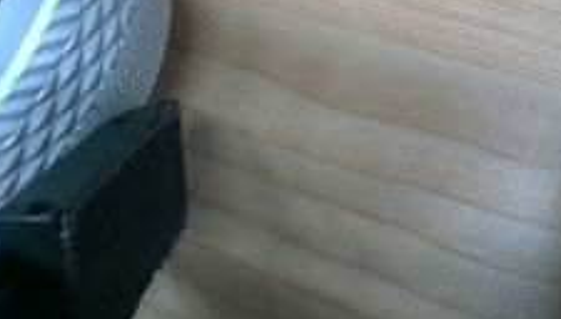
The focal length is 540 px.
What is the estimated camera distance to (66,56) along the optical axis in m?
0.079

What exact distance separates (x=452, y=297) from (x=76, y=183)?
6.4 centimetres

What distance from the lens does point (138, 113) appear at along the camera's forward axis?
0.274 feet

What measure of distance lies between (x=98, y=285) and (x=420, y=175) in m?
0.061

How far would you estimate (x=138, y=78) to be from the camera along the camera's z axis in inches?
3.36

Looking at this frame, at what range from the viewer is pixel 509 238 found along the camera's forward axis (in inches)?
3.82

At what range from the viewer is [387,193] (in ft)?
0.338

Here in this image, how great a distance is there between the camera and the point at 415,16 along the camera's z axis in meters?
0.118

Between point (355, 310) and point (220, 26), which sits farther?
point (220, 26)

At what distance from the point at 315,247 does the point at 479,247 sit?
0.030m

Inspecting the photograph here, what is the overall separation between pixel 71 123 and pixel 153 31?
26 millimetres

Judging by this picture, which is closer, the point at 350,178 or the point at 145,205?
the point at 145,205

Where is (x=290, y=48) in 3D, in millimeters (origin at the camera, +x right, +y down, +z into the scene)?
(2, -24, 118)

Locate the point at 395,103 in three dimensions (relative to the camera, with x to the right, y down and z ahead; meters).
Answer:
(0.024, -0.012, 0.110)

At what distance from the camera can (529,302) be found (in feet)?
0.304

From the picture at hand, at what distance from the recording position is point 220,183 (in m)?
0.108

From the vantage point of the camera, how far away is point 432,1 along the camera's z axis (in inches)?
4.67

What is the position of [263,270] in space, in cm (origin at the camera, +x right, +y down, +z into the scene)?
(-0.3, 2.0, 10.0)

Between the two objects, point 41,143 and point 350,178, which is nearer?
point 41,143

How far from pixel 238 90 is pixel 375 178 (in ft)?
0.113

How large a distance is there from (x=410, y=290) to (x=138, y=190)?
5.0cm
